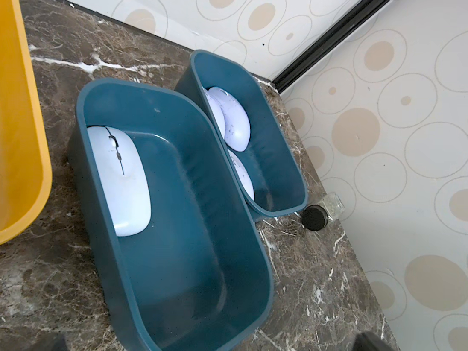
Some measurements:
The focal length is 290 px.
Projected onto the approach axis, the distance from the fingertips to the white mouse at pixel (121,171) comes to 190 mm.
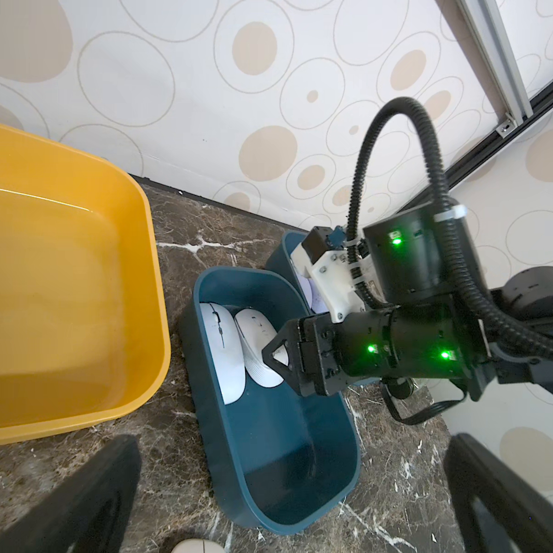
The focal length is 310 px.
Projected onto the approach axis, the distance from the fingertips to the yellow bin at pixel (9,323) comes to 143 mm.
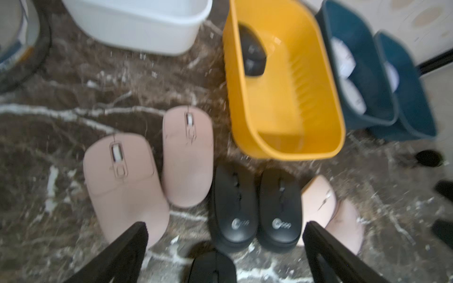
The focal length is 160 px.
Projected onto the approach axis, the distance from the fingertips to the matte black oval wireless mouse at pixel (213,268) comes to 29 mm.
